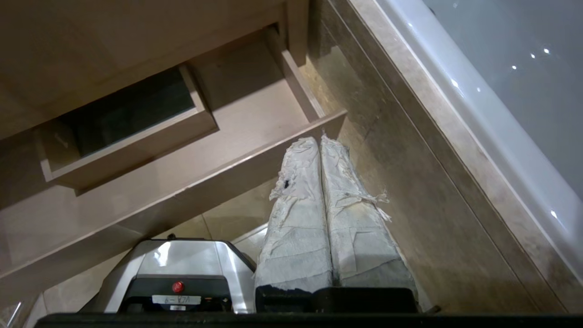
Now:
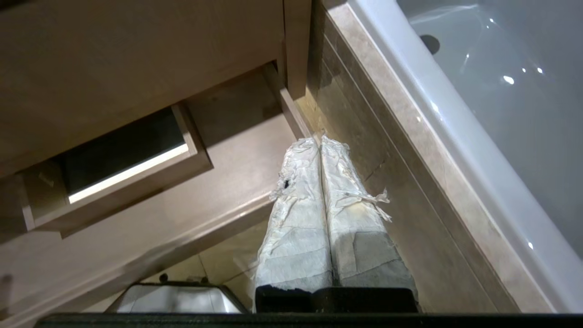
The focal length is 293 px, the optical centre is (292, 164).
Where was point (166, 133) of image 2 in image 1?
[173, 100]
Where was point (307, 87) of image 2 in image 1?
[307, 57]
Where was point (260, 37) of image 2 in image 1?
out of view
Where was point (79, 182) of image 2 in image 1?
[90, 147]
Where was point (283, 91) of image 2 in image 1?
[285, 53]
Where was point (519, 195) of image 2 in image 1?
[504, 120]
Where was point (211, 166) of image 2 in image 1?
[217, 128]
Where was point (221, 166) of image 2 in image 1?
[226, 128]
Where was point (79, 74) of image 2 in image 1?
[98, 19]
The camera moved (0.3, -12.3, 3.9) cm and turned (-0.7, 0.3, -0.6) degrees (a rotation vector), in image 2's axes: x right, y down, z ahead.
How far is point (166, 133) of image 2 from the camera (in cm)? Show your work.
Match in image 1: (173, 100)
Lens distortion: small
Corrected for the turn = (173, 100) rotated by (0.7, -0.3, 0.6) degrees = (172, 95)
Parallax in y = 95 − 133 = -38 px
Pixels from centre = 95 − 164 = -69 px
Depth = (focal length × move down − pixels from centre × move ahead) / parallax = (293 × (-12.3) − (-69) × 3.9) / (-38) = (-3603.9 − (-269.1)) / (-38) = -3334.8 / (-38) = 87.8 cm
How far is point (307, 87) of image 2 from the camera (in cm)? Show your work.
Match in image 1: (307, 57)
Lens distortion: small
Corrected for the turn = (307, 57) rotated by (0.7, -0.3, 0.6) degrees = (307, 53)
Parallax in y = 53 − 87 = -34 px
Pixels from centre = 53 − 164 = -111 px
Depth = (focal length × move down − pixels from centre × move ahead) / parallax = (293 × (-12.3) − (-111) × 3.9) / (-34) = (-3603.9 − (-432.9)) / (-34) = -3171 / (-34) = 93.3 cm
